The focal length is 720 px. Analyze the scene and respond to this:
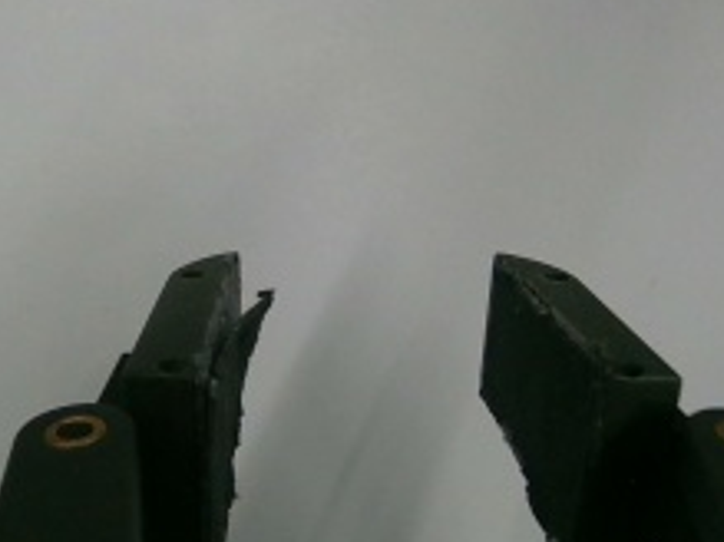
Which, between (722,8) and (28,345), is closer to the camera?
(28,345)

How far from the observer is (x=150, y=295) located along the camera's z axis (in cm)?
16.7

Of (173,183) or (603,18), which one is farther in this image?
(603,18)

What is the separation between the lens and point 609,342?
8.0 centimetres

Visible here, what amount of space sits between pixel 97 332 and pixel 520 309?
10.6 centimetres

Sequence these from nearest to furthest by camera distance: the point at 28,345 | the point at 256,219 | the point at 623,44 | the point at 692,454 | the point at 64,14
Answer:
1. the point at 692,454
2. the point at 28,345
3. the point at 256,219
4. the point at 64,14
5. the point at 623,44

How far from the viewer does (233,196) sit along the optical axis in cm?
18.3

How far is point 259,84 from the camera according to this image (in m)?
0.20

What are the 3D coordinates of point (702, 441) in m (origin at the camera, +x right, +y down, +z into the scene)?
(0.032, 0.016, 0.070)

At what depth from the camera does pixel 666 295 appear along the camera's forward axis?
0.611ft

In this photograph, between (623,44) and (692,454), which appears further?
(623,44)

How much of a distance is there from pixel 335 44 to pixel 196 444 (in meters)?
0.16

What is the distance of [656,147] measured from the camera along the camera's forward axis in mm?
209

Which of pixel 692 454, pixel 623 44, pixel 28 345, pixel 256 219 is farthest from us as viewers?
pixel 623 44

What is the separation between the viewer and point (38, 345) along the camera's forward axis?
158 mm

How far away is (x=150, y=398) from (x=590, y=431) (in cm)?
4.5

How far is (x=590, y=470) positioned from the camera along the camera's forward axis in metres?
0.08

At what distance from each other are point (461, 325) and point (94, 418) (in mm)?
117

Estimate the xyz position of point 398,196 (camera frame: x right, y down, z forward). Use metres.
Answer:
(0.009, -0.020, 0.189)

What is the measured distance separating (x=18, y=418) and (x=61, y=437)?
0.10 metres

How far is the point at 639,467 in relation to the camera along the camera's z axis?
0.248 feet

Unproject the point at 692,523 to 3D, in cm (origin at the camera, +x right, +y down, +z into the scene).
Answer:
(2.9, 2.3, 6.6)

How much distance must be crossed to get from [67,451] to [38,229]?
122mm
